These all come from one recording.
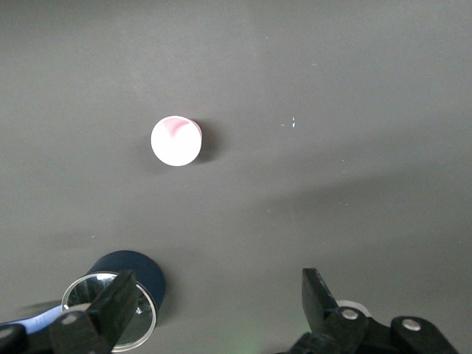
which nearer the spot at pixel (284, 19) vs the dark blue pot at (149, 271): the spot at pixel (284, 19)
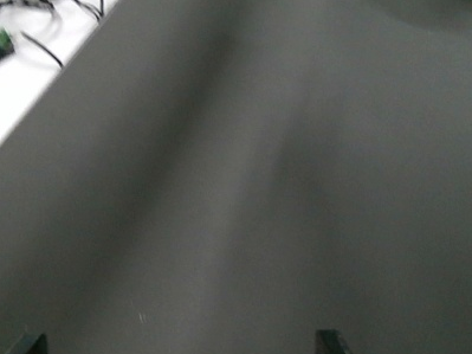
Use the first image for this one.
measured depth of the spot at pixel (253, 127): 50.1 cm
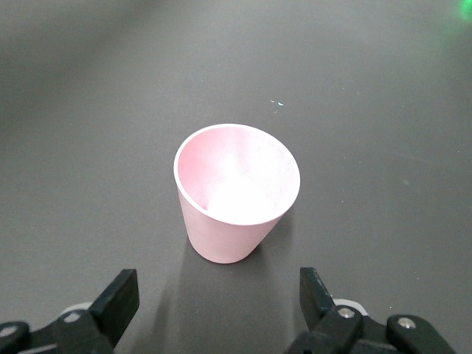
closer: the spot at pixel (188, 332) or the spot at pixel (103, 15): the spot at pixel (188, 332)
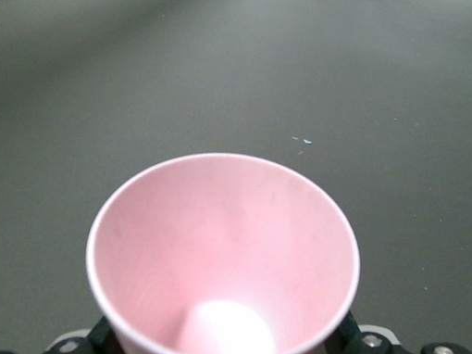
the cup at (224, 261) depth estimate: 15.7 cm
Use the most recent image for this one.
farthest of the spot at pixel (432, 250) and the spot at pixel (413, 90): the spot at pixel (413, 90)
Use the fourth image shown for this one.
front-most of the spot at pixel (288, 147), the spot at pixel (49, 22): the spot at pixel (288, 147)
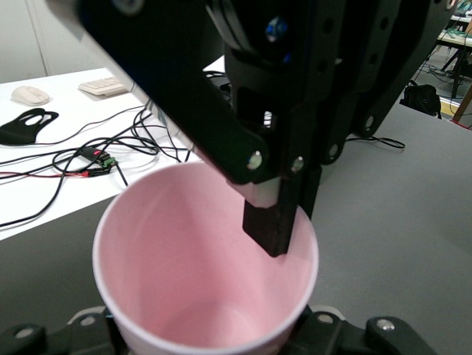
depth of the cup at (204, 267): 15.8 cm
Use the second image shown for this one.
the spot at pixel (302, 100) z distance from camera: 67.1 cm
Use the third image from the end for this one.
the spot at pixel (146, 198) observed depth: 23.8 cm
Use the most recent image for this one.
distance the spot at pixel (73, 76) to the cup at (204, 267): 111.4 cm
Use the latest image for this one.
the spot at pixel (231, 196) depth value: 12.8 cm
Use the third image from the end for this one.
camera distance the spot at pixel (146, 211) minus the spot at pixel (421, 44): -30.4 cm
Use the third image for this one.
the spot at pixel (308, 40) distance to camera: 46.8 cm
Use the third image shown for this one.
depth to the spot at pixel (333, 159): 30.3 cm
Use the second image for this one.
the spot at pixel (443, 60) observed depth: 78.4 cm
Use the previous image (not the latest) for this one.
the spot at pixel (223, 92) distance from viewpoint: 34.8 cm
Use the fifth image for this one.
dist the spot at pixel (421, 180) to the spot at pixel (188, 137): 74.3 cm
